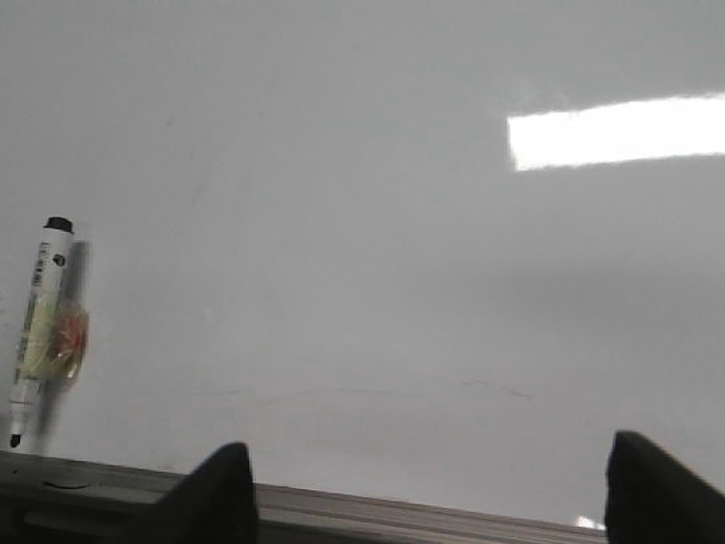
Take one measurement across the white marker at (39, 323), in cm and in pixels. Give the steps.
Physical span ≈ 13.3 cm
Endpoints: (16, 445), (60, 217)
Span in pixels = √((60 − 16)² + (445 − 217)²) = 232 px
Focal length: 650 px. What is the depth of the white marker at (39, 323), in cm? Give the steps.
Distance from the camera = focal length × physical span ÷ span in pixels = 650 × 13.3 ÷ 232 = 37.3 cm
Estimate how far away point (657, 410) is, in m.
0.296
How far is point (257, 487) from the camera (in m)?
0.342
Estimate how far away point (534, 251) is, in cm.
32.4
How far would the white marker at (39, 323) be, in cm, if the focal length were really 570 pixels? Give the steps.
Distance from the camera = focal length × physical span ÷ span in pixels = 570 × 13.3 ÷ 232 = 32.7 cm
